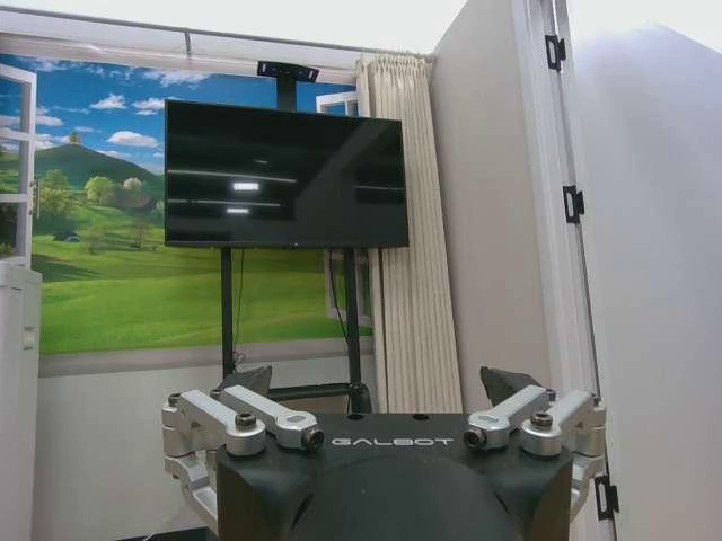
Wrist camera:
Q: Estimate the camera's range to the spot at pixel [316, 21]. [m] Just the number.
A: 2.00
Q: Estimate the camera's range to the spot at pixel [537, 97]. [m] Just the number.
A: 1.47
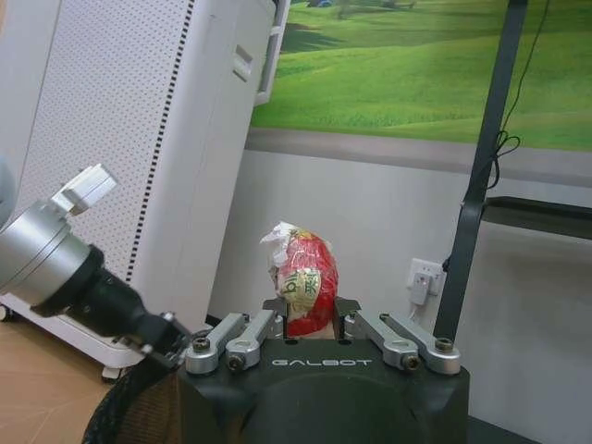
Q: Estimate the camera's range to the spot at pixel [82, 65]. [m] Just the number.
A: 0.96
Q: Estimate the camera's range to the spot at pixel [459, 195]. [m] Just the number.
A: 0.99
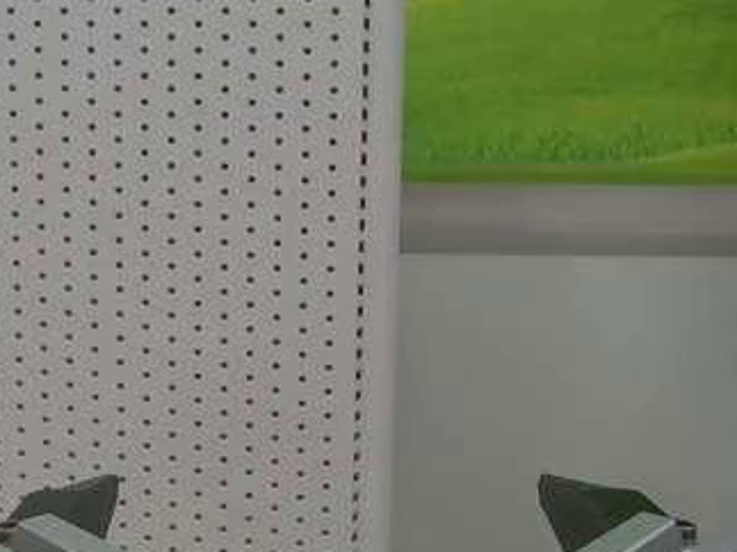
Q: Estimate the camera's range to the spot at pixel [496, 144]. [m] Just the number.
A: 1.09
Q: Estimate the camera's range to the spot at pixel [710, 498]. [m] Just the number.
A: 1.15
